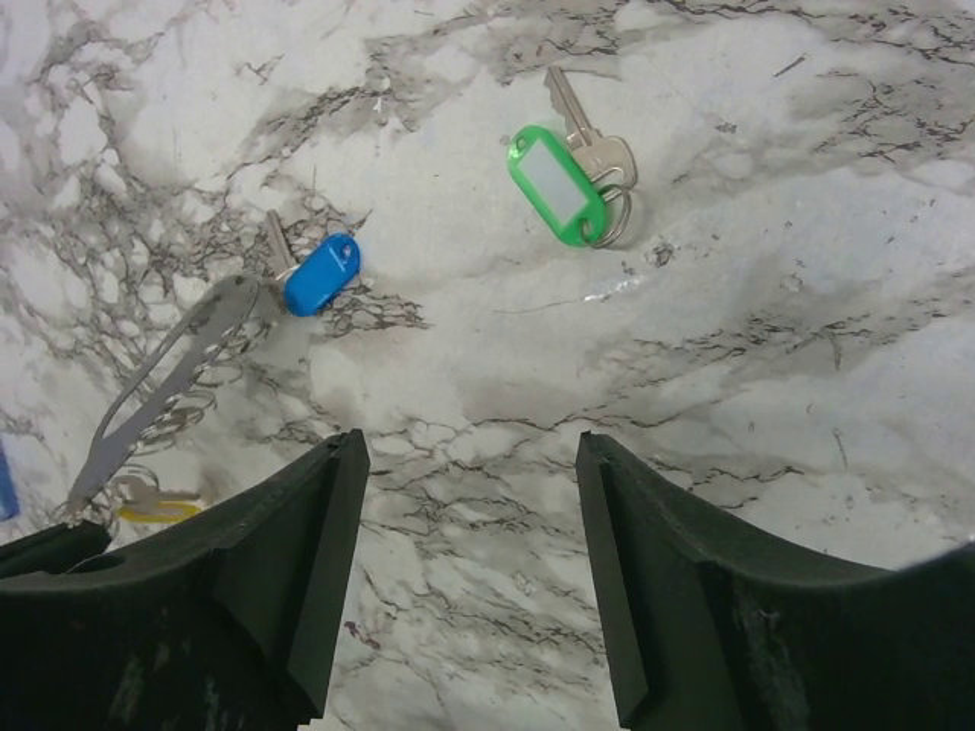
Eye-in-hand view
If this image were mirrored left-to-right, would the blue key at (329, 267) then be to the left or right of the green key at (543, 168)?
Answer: Right
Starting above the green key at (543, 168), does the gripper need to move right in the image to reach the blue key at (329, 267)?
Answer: No
